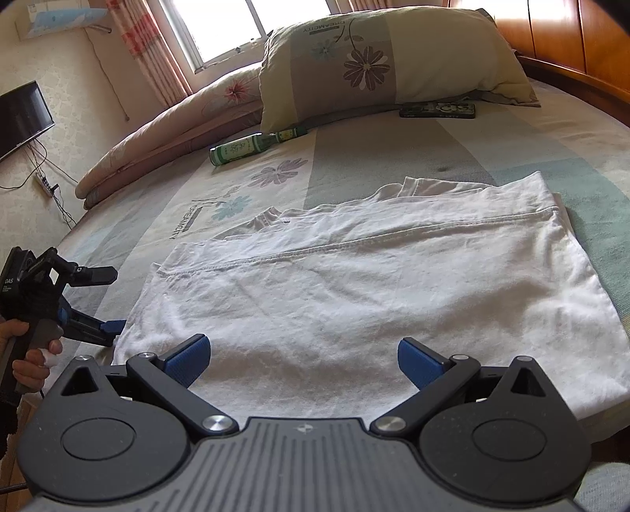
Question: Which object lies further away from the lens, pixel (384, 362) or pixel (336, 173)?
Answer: Pixel (336, 173)

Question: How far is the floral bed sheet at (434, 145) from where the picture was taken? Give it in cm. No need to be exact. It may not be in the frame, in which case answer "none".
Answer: 39 cm

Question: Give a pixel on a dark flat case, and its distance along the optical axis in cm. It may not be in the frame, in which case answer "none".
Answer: (437, 110), 48 cm

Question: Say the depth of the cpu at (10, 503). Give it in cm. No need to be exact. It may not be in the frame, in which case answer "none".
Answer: none

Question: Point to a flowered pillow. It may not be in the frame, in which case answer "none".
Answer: (374, 59)

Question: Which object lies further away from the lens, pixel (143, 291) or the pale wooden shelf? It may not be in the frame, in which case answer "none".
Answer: none

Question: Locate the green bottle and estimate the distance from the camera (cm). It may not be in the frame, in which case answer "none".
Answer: (239, 150), 64 cm

